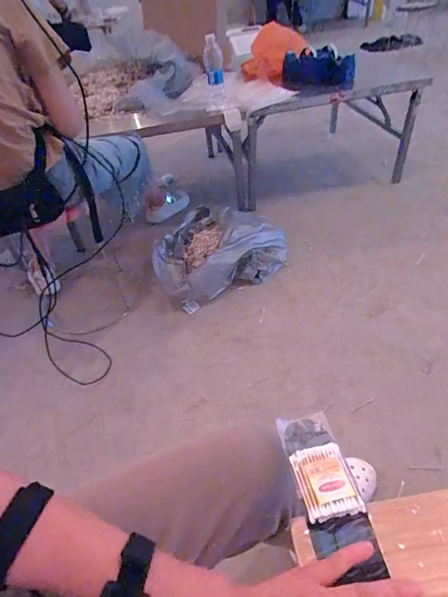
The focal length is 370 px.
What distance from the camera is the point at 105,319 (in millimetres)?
1345

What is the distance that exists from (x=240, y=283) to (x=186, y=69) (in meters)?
0.868

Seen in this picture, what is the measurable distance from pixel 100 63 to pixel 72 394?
3.780 feet

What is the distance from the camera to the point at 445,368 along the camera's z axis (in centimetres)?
105.6

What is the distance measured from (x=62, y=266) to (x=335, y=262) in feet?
3.252

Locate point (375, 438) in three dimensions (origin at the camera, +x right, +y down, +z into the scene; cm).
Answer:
(38.3, 35.3, 93.6)

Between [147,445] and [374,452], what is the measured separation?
577 mm

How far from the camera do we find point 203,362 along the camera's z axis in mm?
1143

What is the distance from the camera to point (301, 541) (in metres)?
0.365

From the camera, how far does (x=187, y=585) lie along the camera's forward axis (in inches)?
11.10

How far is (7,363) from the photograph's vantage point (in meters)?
1.123

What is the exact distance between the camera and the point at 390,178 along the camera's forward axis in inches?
71.40

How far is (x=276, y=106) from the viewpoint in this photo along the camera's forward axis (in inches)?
57.61

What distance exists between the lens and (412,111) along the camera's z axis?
1555 mm

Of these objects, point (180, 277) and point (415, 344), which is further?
point (180, 277)

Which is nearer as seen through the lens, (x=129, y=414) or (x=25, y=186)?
(x=25, y=186)

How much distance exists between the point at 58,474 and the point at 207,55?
1407 mm

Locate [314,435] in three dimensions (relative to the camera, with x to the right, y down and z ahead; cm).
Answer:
(10.8, 16.5, 44.5)

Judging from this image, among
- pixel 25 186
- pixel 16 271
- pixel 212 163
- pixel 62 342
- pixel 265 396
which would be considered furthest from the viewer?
pixel 212 163

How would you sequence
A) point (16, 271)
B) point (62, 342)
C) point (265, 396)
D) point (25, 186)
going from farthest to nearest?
point (16, 271) → point (62, 342) → point (265, 396) → point (25, 186)

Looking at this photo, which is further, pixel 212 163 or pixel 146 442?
pixel 212 163

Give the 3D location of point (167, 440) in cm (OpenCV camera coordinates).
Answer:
(-15.1, 38.2, 99.7)
